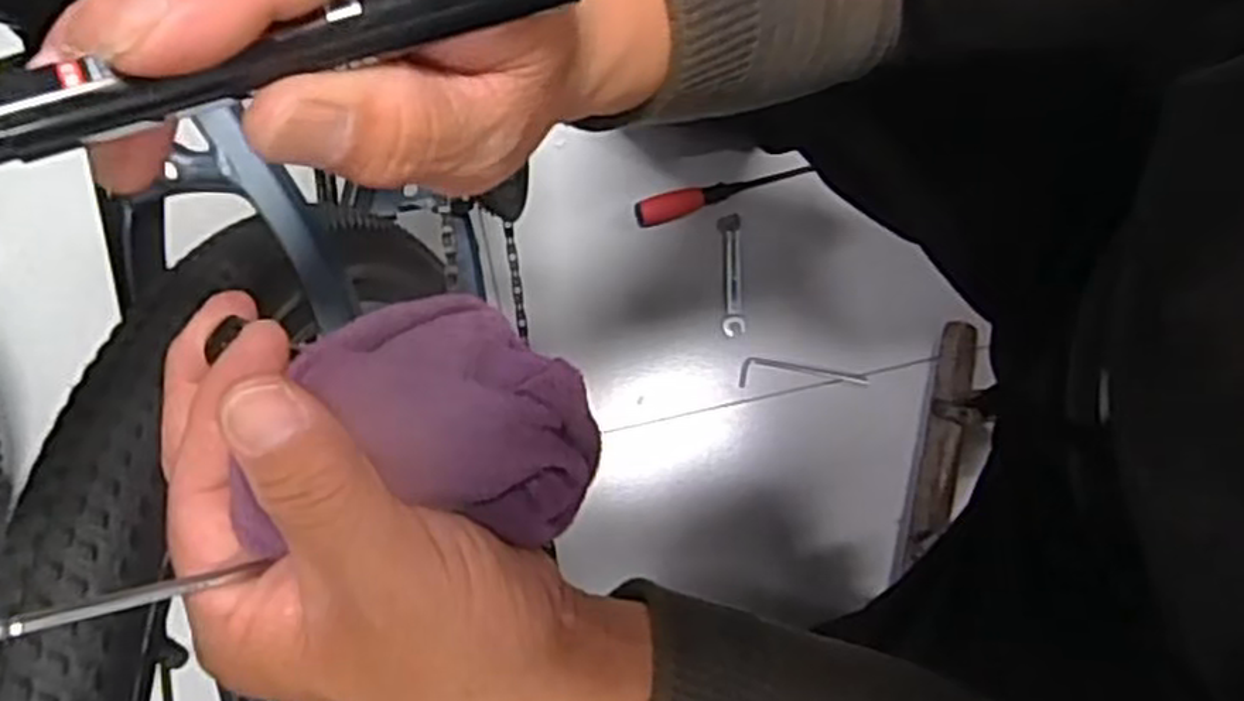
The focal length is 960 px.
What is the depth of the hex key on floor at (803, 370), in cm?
93.5
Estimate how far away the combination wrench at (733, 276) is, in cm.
95.2
